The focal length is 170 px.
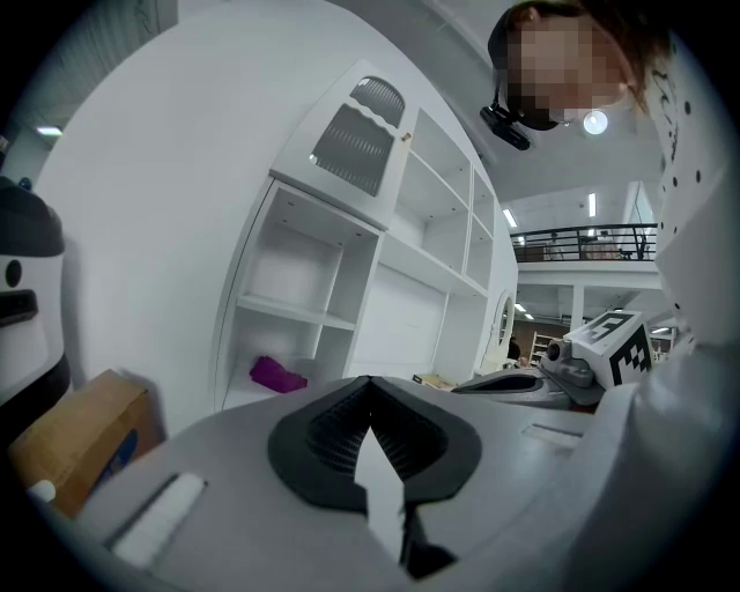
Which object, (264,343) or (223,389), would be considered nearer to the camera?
(223,389)

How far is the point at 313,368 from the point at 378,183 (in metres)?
0.586

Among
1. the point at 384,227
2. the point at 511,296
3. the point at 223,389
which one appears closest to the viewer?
the point at 223,389

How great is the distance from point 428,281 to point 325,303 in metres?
0.491

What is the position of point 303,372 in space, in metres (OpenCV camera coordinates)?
(-0.217, 0.272, 0.541)

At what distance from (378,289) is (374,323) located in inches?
5.58

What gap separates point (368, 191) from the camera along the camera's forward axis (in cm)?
37.9

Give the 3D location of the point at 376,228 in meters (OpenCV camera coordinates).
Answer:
(0.021, -0.159, 0.415)

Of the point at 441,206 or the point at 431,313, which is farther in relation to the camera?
the point at 431,313

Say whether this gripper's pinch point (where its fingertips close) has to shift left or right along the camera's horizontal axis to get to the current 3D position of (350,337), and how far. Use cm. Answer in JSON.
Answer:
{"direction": "left", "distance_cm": 4.8}

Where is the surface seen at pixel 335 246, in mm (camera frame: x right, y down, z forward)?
(-115, -165, 610)

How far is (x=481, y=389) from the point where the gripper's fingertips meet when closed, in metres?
0.116

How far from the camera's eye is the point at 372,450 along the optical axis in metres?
0.299

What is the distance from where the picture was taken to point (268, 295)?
50.8cm

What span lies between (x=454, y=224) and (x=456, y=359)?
0.669 meters

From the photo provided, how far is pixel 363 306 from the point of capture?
1.339 feet

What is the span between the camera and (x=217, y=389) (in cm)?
24.9

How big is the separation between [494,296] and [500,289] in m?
0.190

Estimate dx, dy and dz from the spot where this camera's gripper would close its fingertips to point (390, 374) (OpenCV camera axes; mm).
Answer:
(96, 327, 658)

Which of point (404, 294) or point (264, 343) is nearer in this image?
point (264, 343)

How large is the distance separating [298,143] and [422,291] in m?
0.779

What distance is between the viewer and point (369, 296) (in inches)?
27.67

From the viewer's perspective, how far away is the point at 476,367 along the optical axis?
131.2 cm

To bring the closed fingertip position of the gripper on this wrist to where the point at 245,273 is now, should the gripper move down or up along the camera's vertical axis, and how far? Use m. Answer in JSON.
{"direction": "up", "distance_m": 0.090}

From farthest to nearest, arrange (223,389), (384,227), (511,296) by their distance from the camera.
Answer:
(511,296)
(384,227)
(223,389)

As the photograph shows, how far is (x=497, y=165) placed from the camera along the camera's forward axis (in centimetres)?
334.8

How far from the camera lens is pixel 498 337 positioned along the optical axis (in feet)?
4.777
